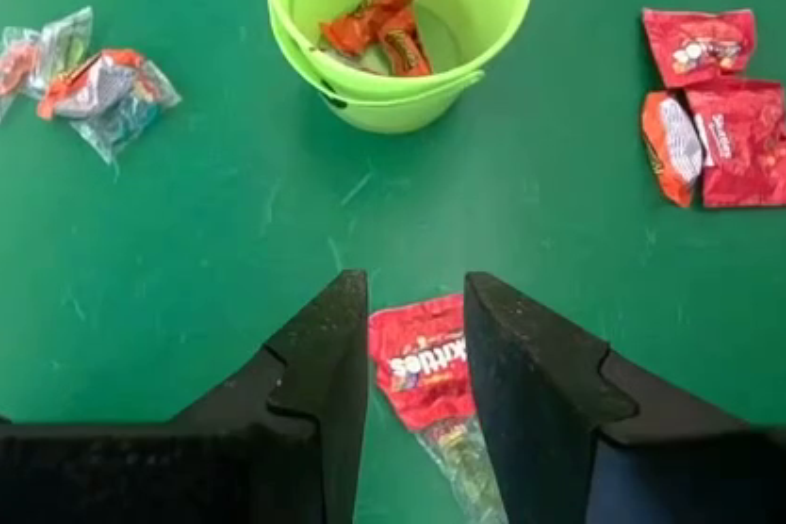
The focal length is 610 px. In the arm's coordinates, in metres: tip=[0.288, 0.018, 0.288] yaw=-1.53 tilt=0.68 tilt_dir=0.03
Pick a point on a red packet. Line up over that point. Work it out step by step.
Red packet: pixel (419, 364)
Going straight down, the gripper lands at: (378, 372)
Offset right in the picture ≈ 0.025 m
Offset up in the picture ≈ 0.004 m
Picture right, in the arm's axes = (cos(yaw), sin(yaw)) = (cos(-1.53), sin(-1.53)) = (0.041, -0.999)
Picture up, in the arm's axes = (-sin(yaw), cos(yaw)) = (0.999, 0.041)
Move = offset right × picture right + offset up × picture up = 0.025 × (0.041, -0.999) + 0.004 × (0.999, 0.041) = (0.005, -0.025) m
Goal = tip + move = (0.288, 0.018) + (0.005, -0.025) = (0.293, -0.007) m
Length of the move = √(0.005² + (-0.025)²) = 0.025 m
Lined up before moving (within 0.02 m)? 0.025 ≥ 0.02, so no
